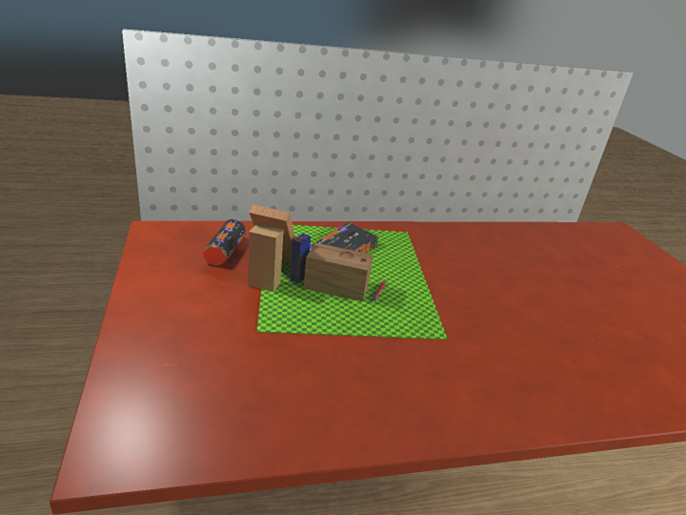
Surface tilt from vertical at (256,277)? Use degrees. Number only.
0
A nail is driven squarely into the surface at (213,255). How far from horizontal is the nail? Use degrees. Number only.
0
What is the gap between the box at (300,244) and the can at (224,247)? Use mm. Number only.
140
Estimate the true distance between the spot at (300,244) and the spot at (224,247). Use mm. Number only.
176
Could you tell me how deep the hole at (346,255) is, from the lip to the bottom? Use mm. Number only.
4
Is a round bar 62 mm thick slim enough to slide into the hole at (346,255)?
No.
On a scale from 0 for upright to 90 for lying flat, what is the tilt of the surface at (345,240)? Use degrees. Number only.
82
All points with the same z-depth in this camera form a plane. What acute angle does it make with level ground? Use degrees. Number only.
60
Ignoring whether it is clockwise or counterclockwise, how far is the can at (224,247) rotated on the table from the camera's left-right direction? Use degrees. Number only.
81
